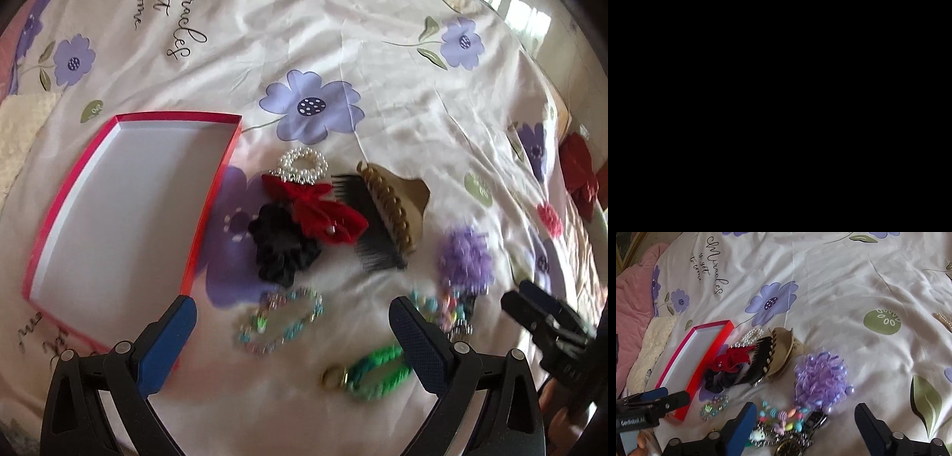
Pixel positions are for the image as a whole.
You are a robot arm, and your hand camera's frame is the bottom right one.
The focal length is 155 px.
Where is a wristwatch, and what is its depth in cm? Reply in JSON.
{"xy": [789, 451], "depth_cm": 15.7}
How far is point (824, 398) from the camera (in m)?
0.164
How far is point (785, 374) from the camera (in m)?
0.238
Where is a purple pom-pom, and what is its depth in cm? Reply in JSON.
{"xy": [822, 379], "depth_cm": 17.5}
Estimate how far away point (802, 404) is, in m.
0.191
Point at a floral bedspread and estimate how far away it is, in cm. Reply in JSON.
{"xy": [851, 291], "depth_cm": 31.5}
